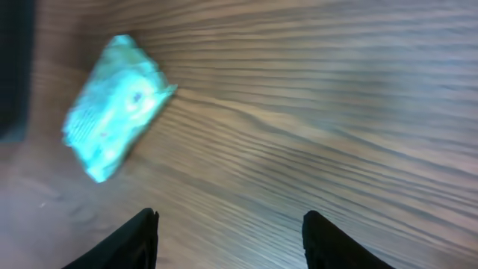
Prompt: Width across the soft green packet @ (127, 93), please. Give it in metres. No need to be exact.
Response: About 0.07m.

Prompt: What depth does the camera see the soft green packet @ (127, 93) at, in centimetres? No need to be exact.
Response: About 22cm.

